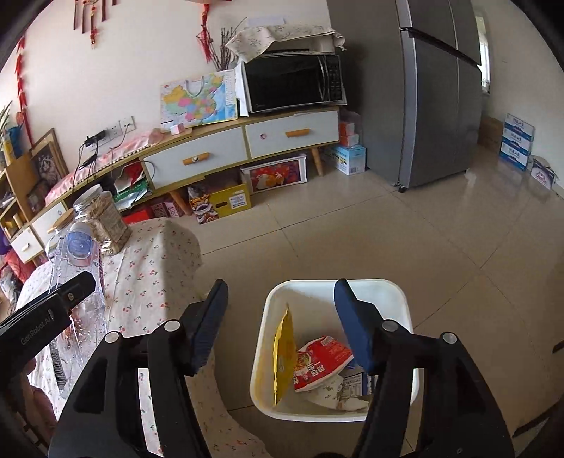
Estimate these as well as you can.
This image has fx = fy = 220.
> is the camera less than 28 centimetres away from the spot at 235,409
No.
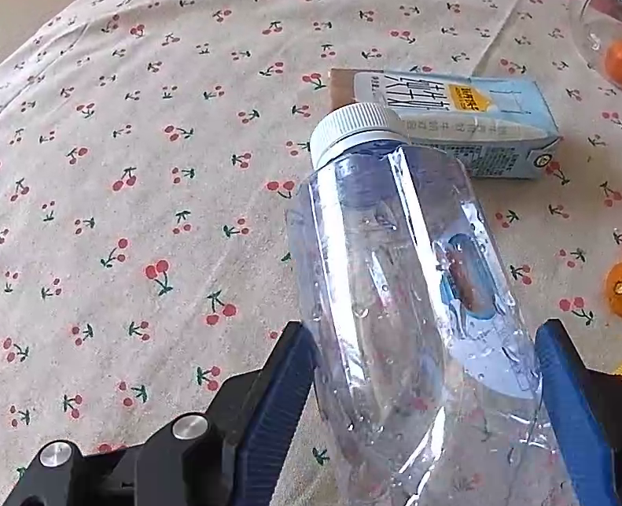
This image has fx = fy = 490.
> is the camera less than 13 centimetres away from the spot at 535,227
No.
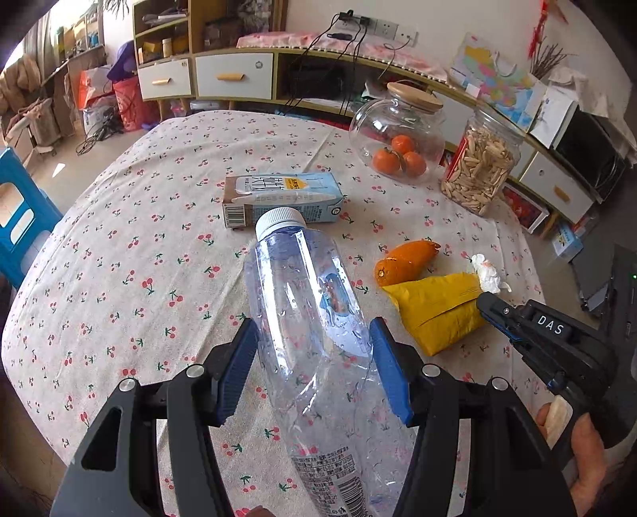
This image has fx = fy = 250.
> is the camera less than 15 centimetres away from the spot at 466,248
No.
